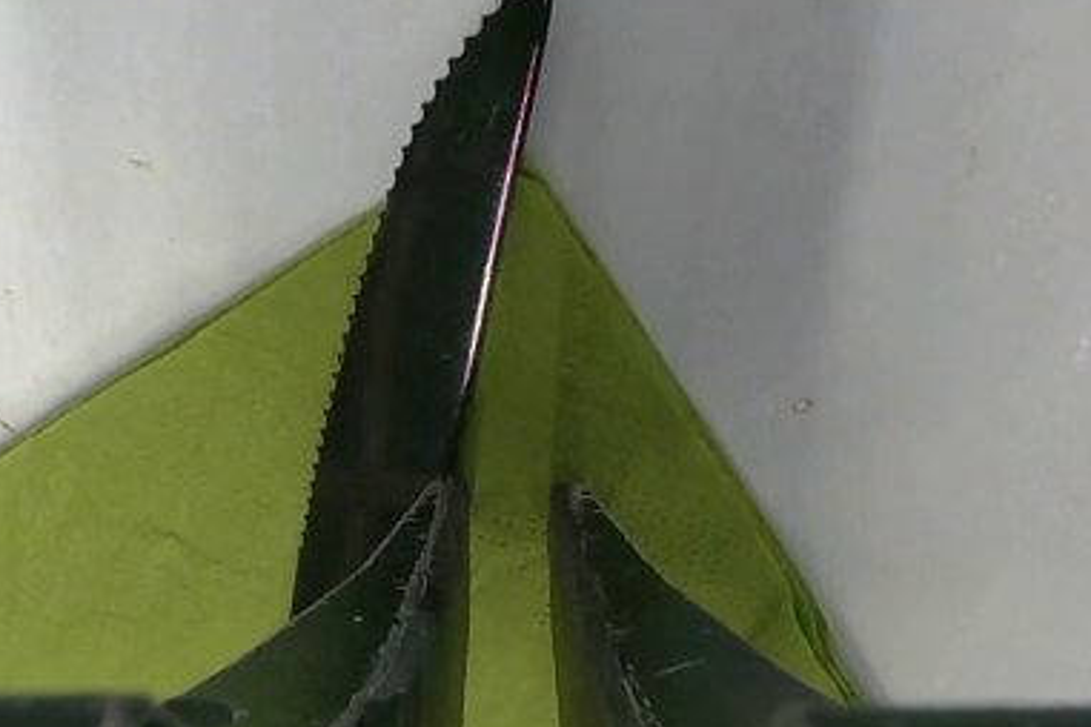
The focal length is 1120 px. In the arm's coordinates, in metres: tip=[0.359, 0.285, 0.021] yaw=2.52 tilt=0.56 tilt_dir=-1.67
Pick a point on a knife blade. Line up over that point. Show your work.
Knife blade: at (436, 264)
Going straight down, the gripper lands at: (516, 495)
Offset right in the image ≈ -0.009 m
Offset up in the image ≈ 0.034 m
Image right, in the arm's axes = (cos(yaw), sin(yaw)) = (cos(2.52), sin(2.52)) = (-0.813, 0.582)
Image up, in the arm's axes = (-sin(yaw), cos(yaw)) = (-0.582, -0.813)
Move = offset right · image right + offset up · image up = -0.009 · (-0.813, 0.582) + 0.034 · (-0.582, -0.813) = (-0.012, -0.033) m
Target = tip + move = (0.359, 0.285) + (-0.012, -0.033) = (0.347, 0.252) m
Length of the move = √((-0.012)² + (-0.033)²) = 0.035 m
Lined up to begin with (within 0.02 m)? 0.035 ≥ 0.02, so no
